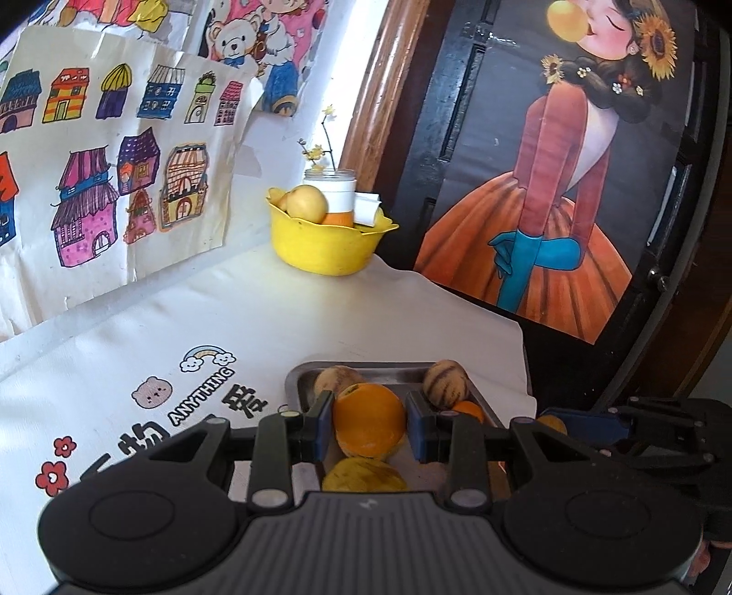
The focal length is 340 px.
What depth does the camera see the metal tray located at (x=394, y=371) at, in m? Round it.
0.36
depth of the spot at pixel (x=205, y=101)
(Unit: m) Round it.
0.31
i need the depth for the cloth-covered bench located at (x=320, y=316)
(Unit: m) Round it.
0.44
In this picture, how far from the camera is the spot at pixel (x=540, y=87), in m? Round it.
0.60
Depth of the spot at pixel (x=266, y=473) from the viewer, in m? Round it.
0.07
